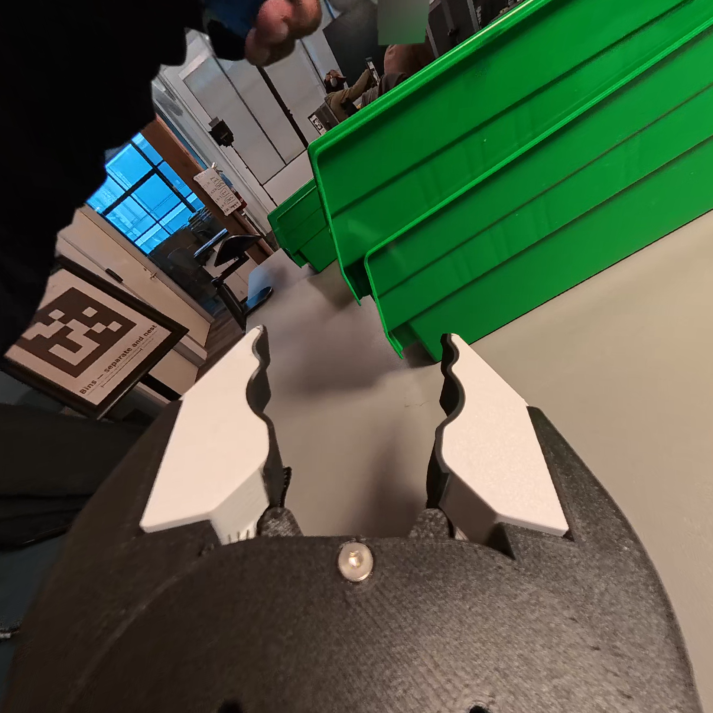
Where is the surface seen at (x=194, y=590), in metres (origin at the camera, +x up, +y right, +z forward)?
(-0.036, -0.025, 0.047)

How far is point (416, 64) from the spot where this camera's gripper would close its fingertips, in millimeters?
2308

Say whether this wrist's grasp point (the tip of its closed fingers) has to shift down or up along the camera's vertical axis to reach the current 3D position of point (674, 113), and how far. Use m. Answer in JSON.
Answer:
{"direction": "up", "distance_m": 0.097}

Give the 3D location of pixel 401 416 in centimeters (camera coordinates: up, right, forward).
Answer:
(-4.1, 3.1, 20.6)

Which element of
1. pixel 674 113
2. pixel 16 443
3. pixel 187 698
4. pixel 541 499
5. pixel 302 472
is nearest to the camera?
pixel 187 698

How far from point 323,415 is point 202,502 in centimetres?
19.0

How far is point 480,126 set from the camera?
0.128 m

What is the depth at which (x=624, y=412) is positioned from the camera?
13.7cm

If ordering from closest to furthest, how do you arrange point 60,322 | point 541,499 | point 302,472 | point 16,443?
point 541,499 → point 302,472 → point 16,443 → point 60,322

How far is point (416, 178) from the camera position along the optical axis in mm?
135

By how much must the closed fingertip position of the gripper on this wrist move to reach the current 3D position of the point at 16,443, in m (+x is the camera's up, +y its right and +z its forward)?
(-0.091, -0.295, 0.108)

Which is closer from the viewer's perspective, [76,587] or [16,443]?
[76,587]

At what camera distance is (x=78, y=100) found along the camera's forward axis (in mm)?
176

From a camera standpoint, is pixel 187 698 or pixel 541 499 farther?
pixel 541 499

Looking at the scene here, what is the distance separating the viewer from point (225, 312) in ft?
13.914

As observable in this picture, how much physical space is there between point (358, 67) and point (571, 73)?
564.4 centimetres

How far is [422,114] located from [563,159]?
0.075 meters

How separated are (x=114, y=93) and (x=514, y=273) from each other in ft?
0.867

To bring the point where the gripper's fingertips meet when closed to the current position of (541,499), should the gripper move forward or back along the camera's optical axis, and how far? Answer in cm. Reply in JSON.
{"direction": "back", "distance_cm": 8.8}

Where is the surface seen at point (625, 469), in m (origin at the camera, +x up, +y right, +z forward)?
(-0.047, 0.111, 0.124)

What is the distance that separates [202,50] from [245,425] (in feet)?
21.661

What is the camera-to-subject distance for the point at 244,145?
4954mm

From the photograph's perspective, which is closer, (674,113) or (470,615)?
(470,615)

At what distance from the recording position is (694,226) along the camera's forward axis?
0.178 m

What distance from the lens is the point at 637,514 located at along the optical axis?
0.113 metres

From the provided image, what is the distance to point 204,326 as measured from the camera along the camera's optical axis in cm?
400.7

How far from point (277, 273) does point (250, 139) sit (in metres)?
5.741
